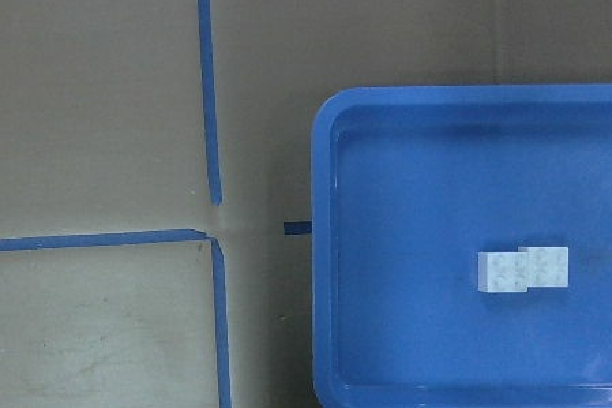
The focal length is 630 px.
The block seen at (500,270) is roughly 36 millimeters across.
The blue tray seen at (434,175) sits 523 millimeters from the camera.
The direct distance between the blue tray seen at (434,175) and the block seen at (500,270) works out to 93 millimeters.
